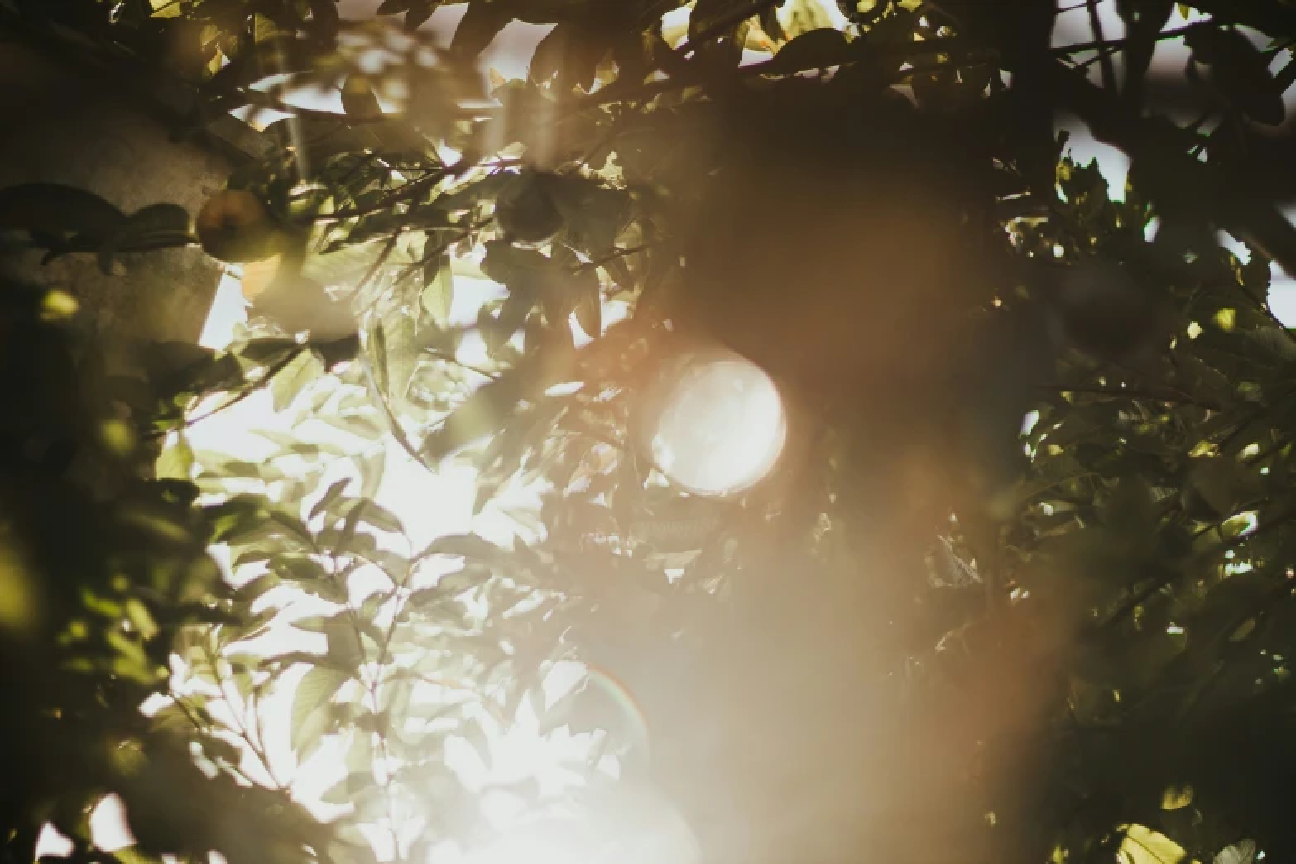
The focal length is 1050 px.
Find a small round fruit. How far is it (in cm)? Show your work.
Location: (1106, 312)
Edge pixels: (1058, 288), (1161, 336)
Size in the image = √((1161 - 1058)² + (336 - 288)²) = 114 px
True size ≈ 6.6 cm
Depth = focal length · true size / size in the image = 1050 · 6.6 / 114 = 60.8 cm
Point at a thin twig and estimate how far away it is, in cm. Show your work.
Location: (237, 398)
Edge pixels: (144, 439), (305, 348)
Size in the image = √((305 - 144)² + (439 - 348)²) = 185 px
True size ≈ 11.3 cm
Depth = focal length · true size / size in the image = 1050 · 11.3 / 185 = 64.1 cm
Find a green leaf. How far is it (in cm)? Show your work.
Location: (477, 414)
Edge pixels: (424, 454), (525, 378)
Size in the image = √((525 - 424)² + (454 - 378)²) = 126 px
True size ≈ 8.3 cm
Depth = focal length · true size / size in the image = 1050 · 8.3 / 126 = 69.2 cm
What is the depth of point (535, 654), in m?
0.954
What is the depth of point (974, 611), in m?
0.744
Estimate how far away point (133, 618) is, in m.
0.556
